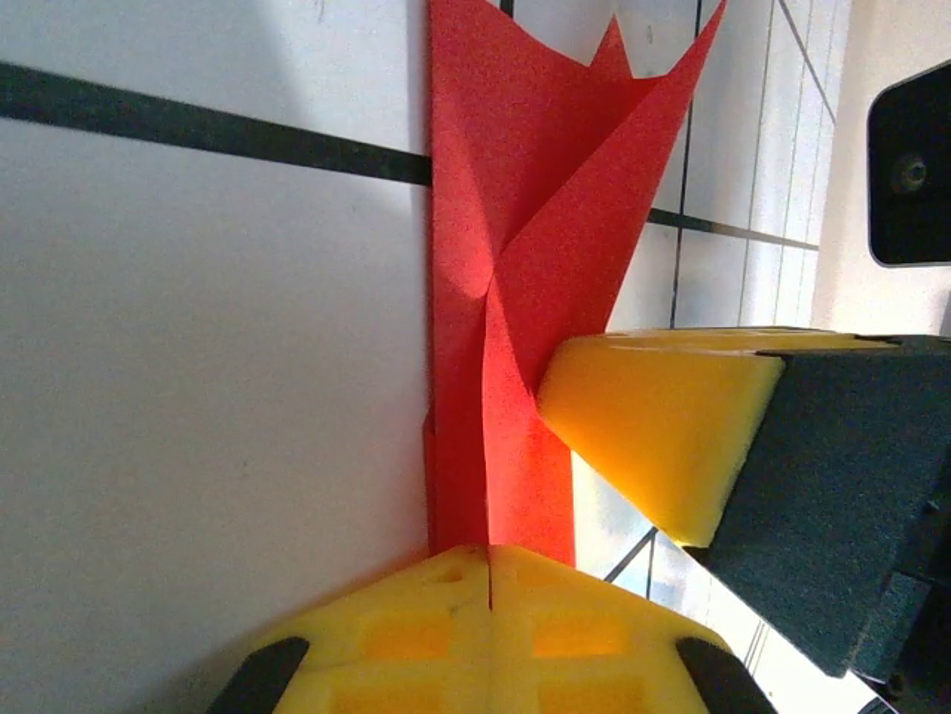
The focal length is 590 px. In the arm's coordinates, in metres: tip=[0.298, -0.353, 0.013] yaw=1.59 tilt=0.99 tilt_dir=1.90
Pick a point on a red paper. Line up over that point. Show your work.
Red paper: at (553, 148)
Going straight down, the gripper lands at: (443, 560)
Offset right in the image: about 0.027 m
Offset up in the image: about 0.068 m
Image right, in the arm's axes = (cos(yaw), sin(yaw)) = (cos(1.59), sin(1.59)) = (-0.019, 1.000)
Image up, in the arm's axes = (-sin(yaw), cos(yaw)) = (-1.000, -0.019)
Move = offset right * image right + offset up * image up = 0.027 * (-0.019, 1.000) + 0.068 * (-1.000, -0.019) = (-0.069, 0.026) m
Goal = tip + move = (0.298, -0.353) + (-0.069, 0.026) = (0.229, -0.327) m
Distance to move = sqrt((-0.069)^2 + 0.026^2) = 0.074 m
Lined up before the move (within 0.02 m)? 0.074 >= 0.02, so no
